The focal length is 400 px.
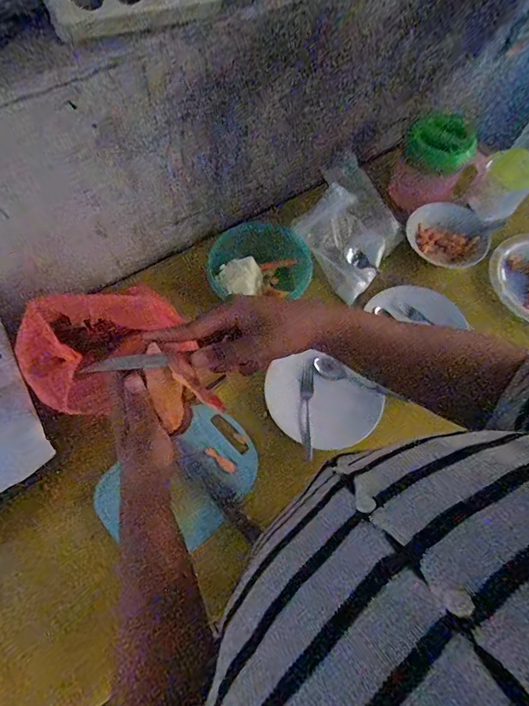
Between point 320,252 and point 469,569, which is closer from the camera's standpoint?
point 469,569

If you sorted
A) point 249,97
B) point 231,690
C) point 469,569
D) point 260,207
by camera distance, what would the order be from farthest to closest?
point 260,207, point 249,97, point 231,690, point 469,569

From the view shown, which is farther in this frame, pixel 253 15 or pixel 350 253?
pixel 350 253

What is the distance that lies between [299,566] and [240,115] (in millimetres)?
677

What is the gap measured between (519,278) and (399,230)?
0.802 feet

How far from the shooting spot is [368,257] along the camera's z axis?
2.579ft

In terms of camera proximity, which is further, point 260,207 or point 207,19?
point 260,207

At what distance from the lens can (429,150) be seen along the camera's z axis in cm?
76.6

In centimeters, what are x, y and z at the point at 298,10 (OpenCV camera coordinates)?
(5.0, -51.0, 59.5)

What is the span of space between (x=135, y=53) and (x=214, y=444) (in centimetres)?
56.1

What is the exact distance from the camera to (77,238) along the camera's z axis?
0.651 meters

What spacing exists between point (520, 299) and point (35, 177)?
2.787 ft

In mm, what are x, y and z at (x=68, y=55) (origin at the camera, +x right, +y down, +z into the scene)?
(-245, -370, 498)

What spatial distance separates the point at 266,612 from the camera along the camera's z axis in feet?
0.828

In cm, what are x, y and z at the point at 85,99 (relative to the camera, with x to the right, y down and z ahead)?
(-24.4, -34.4, 54.4)

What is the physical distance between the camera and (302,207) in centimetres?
76.0

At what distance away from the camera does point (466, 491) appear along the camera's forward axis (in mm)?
235

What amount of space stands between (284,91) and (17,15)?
15.10 inches

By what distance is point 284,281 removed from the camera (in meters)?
0.780

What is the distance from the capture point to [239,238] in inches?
29.94

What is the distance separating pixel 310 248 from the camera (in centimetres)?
77.2

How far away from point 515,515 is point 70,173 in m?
0.676

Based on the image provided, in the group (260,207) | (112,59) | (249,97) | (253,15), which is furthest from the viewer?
(260,207)
